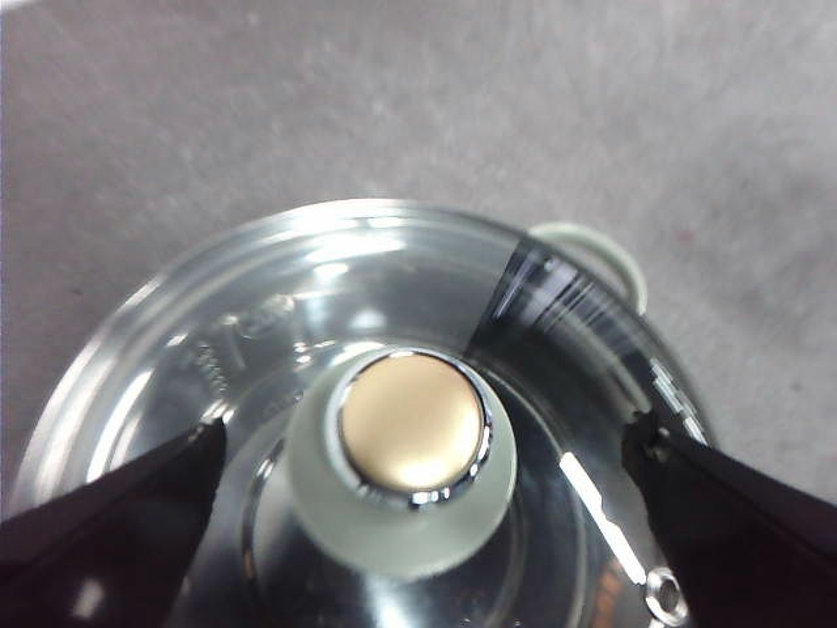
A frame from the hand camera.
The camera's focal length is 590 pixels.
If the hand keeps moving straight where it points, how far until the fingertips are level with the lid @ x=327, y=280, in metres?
0.142 metres.
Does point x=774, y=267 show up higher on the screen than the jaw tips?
Yes.
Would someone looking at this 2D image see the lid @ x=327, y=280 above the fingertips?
Yes.
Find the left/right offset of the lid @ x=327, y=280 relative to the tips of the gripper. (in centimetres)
4.5 centimetres left.
